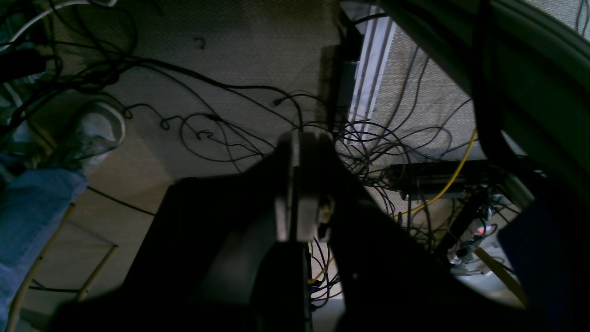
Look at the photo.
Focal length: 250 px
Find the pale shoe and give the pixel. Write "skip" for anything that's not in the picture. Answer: column 95, row 133
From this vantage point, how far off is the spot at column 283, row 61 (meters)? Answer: 0.611
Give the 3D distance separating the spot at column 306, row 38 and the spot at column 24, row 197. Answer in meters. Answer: 0.707
